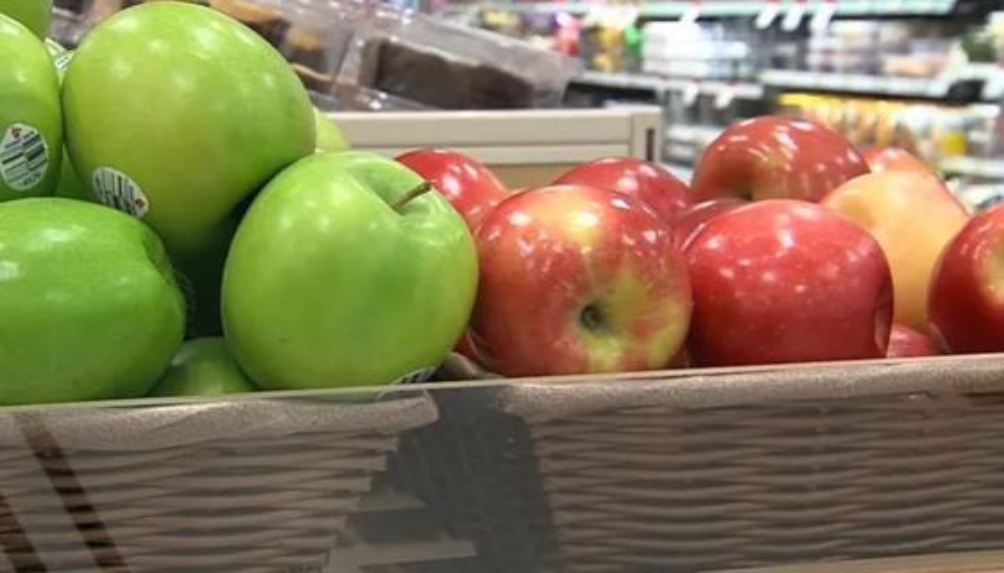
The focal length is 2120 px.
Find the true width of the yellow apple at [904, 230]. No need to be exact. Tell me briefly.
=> Something like 65 millimetres.
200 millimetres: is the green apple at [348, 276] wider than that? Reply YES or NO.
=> NO
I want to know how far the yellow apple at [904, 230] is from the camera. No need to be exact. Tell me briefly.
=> Looks like 844 millimetres.
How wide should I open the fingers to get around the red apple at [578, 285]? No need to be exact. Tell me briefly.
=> About 73 millimetres.
